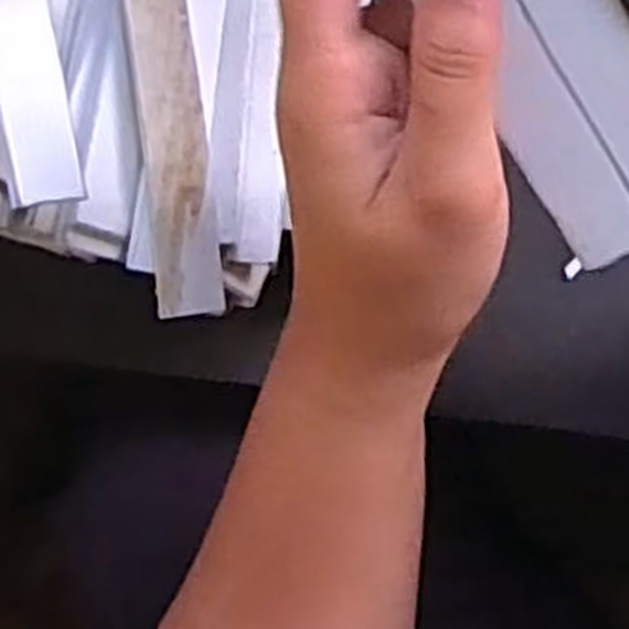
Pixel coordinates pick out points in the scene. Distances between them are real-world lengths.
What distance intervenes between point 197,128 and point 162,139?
0.012 meters

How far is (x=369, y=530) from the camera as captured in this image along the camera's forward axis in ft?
1.006

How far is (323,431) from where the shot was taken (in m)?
0.283

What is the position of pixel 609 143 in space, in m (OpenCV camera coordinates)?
(0.070, -0.040, 0.250)

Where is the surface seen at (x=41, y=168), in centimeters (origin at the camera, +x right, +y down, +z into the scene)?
(-7.5, -4.1, 30.1)

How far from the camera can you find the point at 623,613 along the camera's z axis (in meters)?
0.516

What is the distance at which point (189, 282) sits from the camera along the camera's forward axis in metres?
0.338

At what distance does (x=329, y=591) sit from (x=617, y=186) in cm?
13.9

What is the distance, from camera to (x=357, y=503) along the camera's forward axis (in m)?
0.298

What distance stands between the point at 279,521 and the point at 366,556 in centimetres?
2.9

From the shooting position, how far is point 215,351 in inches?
15.63

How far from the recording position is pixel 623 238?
0.850 feet

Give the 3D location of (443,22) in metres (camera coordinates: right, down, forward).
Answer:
(0.028, -0.063, 0.229)

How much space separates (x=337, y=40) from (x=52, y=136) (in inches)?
4.11

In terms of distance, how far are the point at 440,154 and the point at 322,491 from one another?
103 mm

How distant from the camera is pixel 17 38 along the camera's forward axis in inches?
11.97

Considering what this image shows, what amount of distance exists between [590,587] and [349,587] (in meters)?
0.244

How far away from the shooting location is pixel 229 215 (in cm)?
34.4
